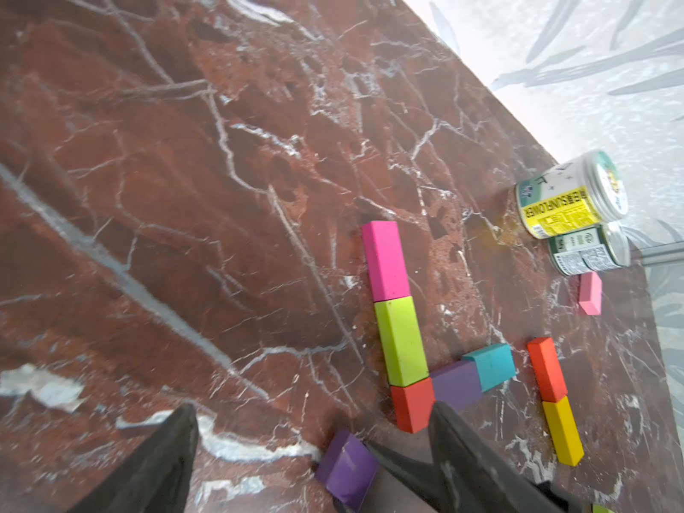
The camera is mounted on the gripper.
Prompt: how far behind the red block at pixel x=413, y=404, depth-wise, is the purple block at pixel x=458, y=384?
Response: About 3.3 cm.

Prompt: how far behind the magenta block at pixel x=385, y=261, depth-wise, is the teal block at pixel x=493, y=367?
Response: About 5.1 cm.

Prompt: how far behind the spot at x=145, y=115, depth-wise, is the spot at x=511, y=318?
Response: About 18.4 cm.

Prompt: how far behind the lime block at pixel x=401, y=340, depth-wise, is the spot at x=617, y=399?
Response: About 23.9 cm.

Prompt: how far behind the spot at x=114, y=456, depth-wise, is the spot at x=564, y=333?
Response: About 29.1 cm.

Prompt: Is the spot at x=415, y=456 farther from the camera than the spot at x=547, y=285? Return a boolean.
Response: False

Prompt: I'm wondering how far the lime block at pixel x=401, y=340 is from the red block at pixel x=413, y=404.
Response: About 4.3 cm.

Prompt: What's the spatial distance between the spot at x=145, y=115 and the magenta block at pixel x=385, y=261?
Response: About 18.9 cm.

